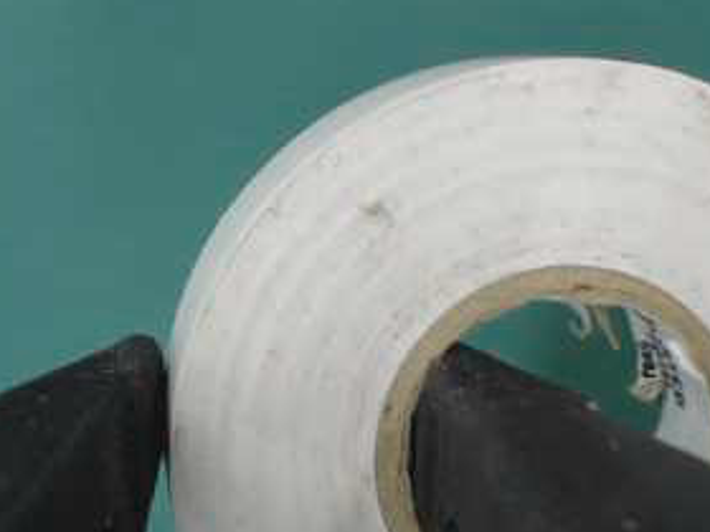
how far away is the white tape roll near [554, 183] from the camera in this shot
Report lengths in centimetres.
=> 15.4
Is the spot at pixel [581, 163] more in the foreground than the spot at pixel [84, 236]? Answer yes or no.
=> Yes
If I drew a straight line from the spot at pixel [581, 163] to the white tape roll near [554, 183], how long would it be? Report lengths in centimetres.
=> 0.3
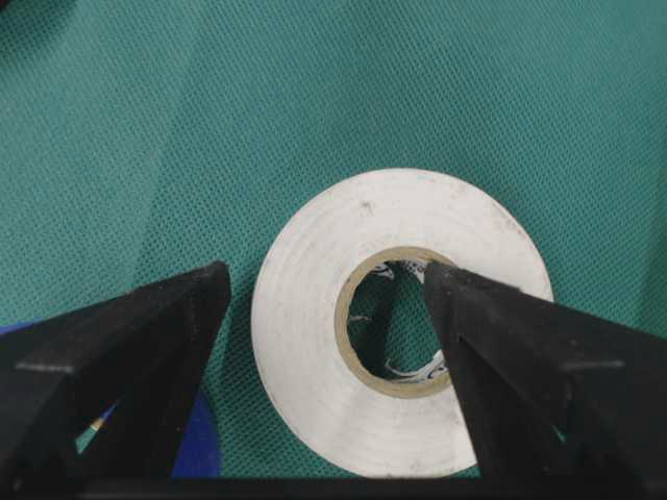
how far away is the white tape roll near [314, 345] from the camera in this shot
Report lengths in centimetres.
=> 16.2
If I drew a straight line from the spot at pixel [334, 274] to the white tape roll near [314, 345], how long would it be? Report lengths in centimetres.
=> 1.8
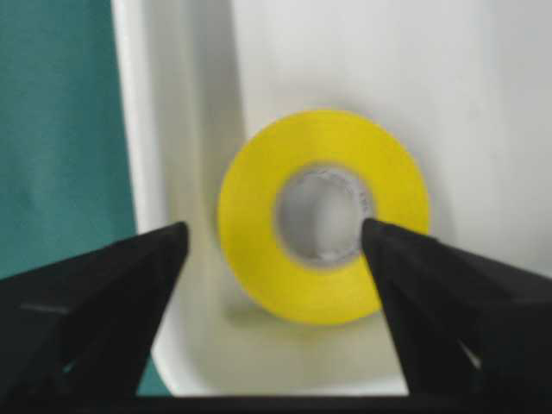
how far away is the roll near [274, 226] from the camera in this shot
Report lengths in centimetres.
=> 19.8
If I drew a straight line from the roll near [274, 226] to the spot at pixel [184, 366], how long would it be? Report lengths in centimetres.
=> 5.7
